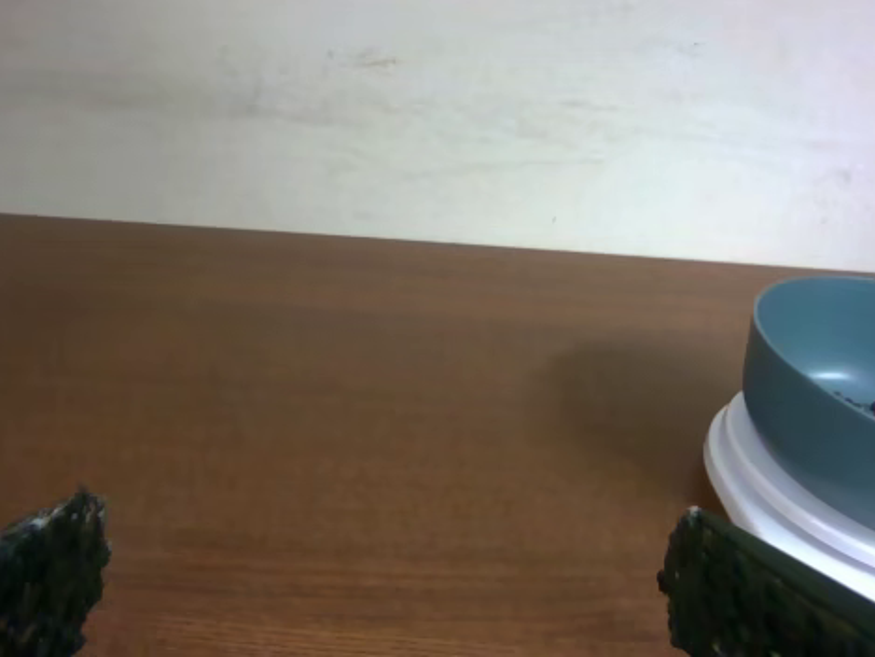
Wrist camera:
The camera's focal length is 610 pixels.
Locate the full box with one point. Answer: I don't see any full box in this image.
